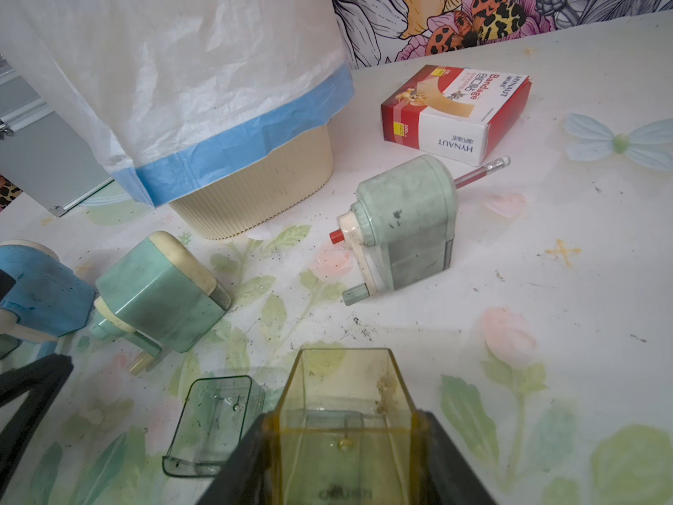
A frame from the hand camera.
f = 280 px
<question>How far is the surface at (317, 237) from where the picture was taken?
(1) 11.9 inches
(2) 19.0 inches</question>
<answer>(1)</answer>
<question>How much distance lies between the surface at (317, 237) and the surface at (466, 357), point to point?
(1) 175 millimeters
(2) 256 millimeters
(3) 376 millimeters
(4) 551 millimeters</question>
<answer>(1)</answer>
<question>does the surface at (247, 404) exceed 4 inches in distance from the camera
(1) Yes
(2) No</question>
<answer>(1)</answer>
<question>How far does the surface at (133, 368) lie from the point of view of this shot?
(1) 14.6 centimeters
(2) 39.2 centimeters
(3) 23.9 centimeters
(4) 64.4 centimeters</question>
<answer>(3)</answer>
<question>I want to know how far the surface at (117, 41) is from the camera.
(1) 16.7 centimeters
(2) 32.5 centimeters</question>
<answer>(1)</answer>
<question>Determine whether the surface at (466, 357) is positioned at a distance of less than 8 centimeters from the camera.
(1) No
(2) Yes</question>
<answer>(1)</answer>
